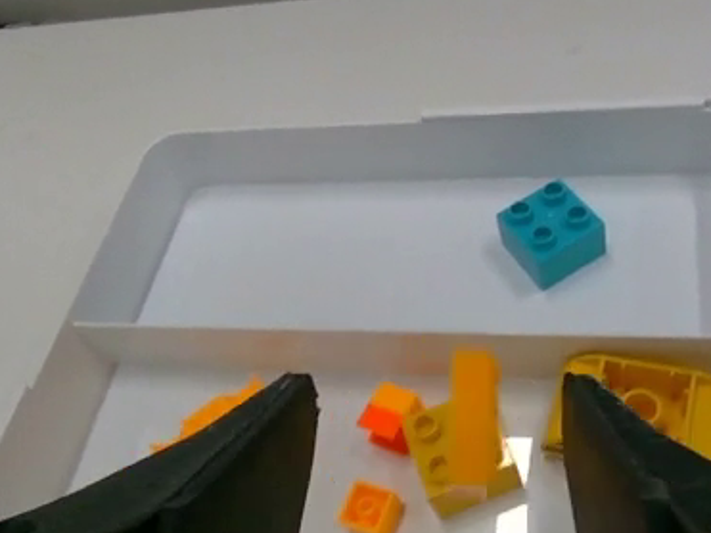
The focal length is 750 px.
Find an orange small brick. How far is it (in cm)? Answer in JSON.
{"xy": [372, 509], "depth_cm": 25.1}
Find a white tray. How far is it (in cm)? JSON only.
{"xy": [334, 254], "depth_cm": 33.2}
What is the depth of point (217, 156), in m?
0.351
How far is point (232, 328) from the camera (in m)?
0.285
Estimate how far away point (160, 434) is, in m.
0.297
